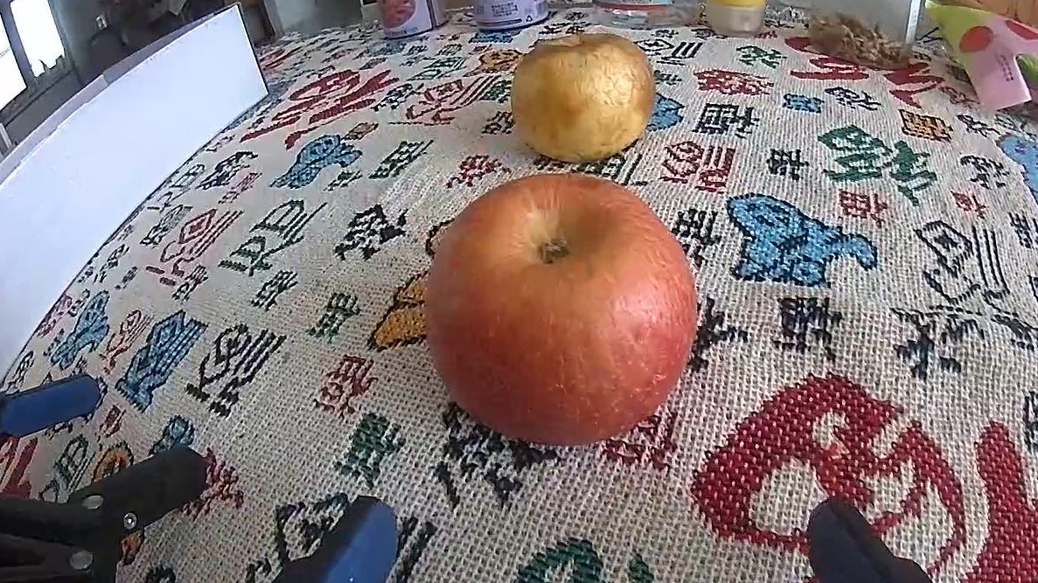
> Estimate depth: the patterned cloth. Roughly is fine. Write numbers in words.
fifteen centimetres
> I'm curious how wide the red apple at column 559, row 289 is. Roughly is fine. Write numbers in words.
six centimetres
> What's the range from the camera to the snack bag? Roughly is fine. Write numbers in words.
twenty-three centimetres
> Tell me the distance from the camera to the red apple at column 559, row 289. Roughly is fine. Write numbers in words.
eleven centimetres
> Kindly provide the distance between the red apple at column 559, row 289 and the snack bag at column 1016, row 64. Roughly is fine. Write numbers in words.
thirty-five centimetres
